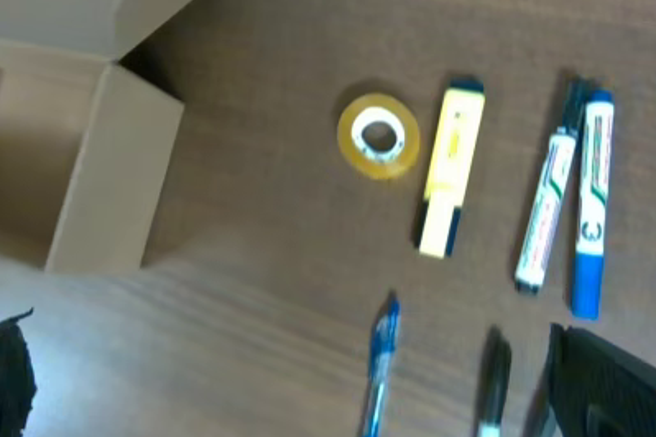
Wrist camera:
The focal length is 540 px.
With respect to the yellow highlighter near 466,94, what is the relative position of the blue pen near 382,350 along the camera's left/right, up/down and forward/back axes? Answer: 5.6 cm to the left; 16.8 cm down; 0.4 cm back
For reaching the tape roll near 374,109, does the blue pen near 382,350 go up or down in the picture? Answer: up
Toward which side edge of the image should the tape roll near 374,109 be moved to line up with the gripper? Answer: left
